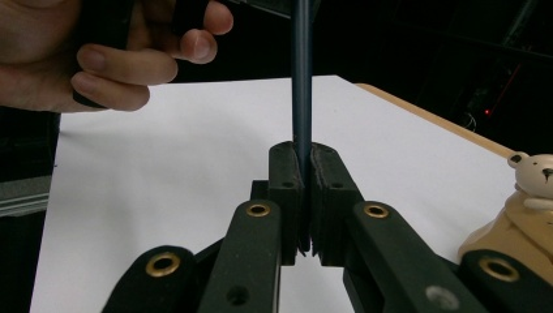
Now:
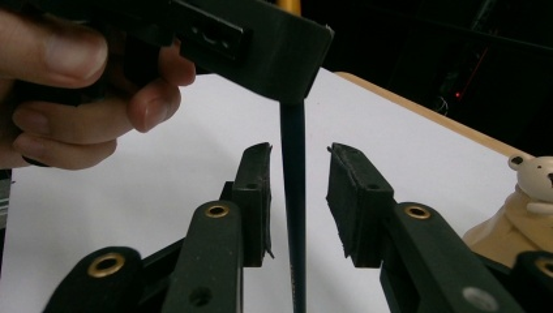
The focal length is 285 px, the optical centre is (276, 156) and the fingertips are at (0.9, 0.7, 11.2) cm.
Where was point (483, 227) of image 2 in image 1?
[486, 227]
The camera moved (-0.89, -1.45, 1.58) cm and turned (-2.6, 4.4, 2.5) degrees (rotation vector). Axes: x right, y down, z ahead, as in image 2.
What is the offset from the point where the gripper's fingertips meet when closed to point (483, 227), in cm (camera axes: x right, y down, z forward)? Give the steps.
Same point in image 1: (486, 227)
Lens distortion: small
Corrected for the turn = (486, 227) rotated by (2.6, -4.4, -2.5) degrees = (455, 202)
Parallax in x = 455 − 483 = -28 px
Pixels from centre = 455 − 276 = 179 px
Depth = (focal length × move right − pixels from centre × move ahead) ÷ parallax = (285 × (-0.89) − 179 × 1.58) ÷ (-28) = (-253.65 − 282.82) ÷ (-28) = -536.47 ÷ (-28) = 19.2 cm
Right of the camera ≈ 14.1 cm
Down from the camera ≈ 4.9 cm
From the fingertips = (right, down, depth) − fingertips = (14.1, 4.9, 19.2) − (0.9, 0.7, 11.2) = (13.2, 4.2, 8.0) cm
Between the fingers? no
